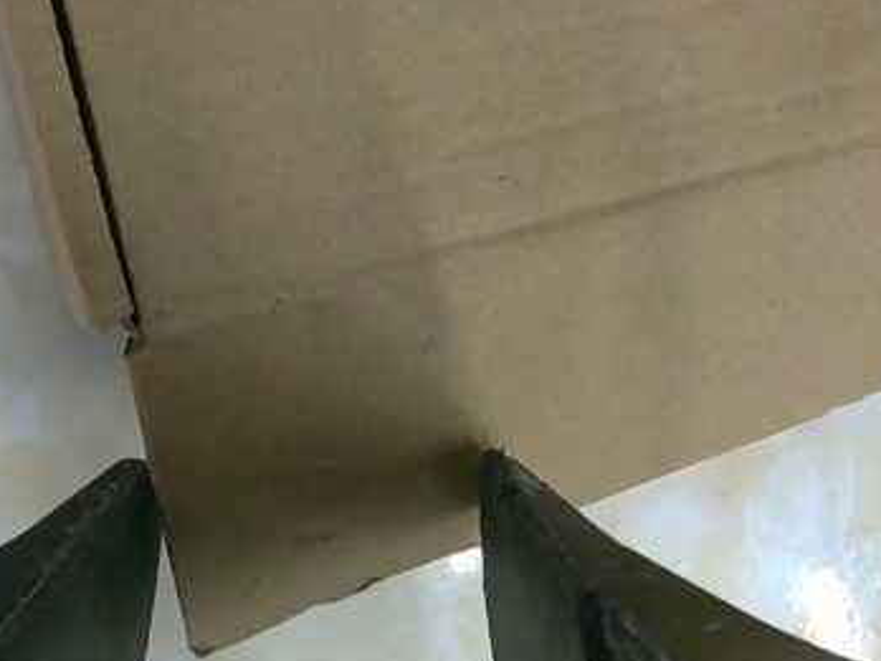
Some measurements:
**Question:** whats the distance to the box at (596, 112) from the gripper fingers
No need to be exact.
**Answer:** About 0.07 meters straight-line.

